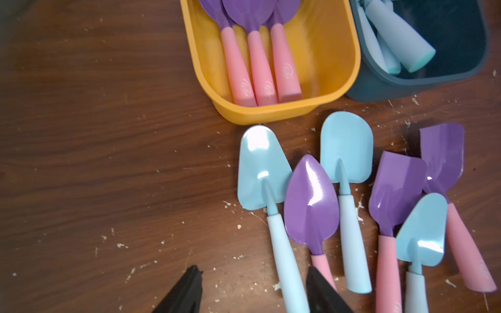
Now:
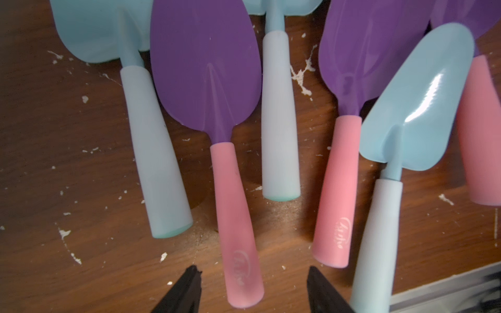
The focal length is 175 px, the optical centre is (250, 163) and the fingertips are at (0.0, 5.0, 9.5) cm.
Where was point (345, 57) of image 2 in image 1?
[382, 203]
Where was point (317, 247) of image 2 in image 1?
out of view
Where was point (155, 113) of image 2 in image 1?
[286, 240]
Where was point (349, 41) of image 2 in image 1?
[383, 196]
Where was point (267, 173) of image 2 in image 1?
[349, 275]
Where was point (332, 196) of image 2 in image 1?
[385, 287]
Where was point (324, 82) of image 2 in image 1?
[371, 215]
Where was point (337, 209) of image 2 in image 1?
[391, 296]
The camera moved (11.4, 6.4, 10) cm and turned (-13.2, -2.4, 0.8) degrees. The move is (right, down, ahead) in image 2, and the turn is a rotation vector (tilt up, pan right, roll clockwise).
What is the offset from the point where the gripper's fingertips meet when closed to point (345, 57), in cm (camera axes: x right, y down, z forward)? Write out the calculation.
Same point in image 1: (382, 203)
Lens distortion: small, but non-square pixels can throw off triangulation
Depth ~ 12.5 cm
Right of the camera ~ 6.8 cm
Down from the camera ~ -7.1 cm
From the fingertips = (right, down, depth) - fingertips = (6.8, -7.1, 12.5) - (0.0, 5.0, 9.5) = (6.8, -12.1, 3.0) cm
Would the fingertips close on that exact spot? no
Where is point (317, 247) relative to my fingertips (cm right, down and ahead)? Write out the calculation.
Same point in image 1: out of view, so can't triangulate
Depth ~ 13.0 cm
Right of the camera ~ 5.0 cm
Down from the camera ~ 5.8 cm
From the fingertips = (right, down, depth) - fingertips = (5.0, 5.8, 13.0) - (0.0, 5.0, 9.5) = (5.0, 0.8, 3.5) cm
Would the fingertips close on that exact spot? no
